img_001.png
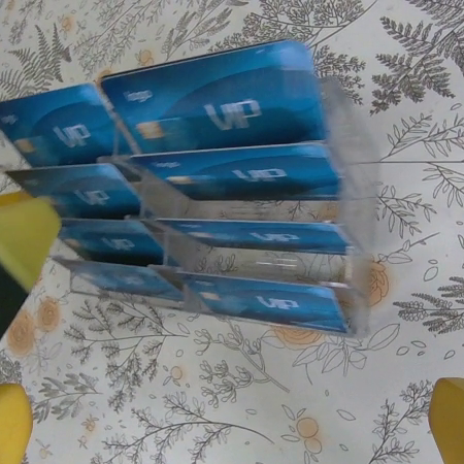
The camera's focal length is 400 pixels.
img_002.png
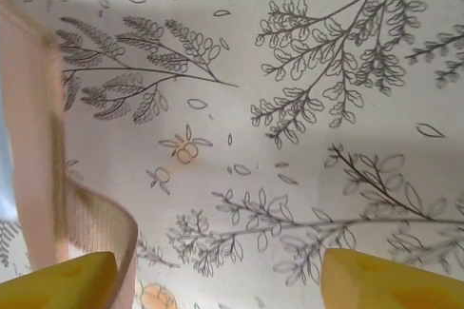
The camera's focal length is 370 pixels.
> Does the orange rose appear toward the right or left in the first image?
Left
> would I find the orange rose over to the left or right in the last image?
Left
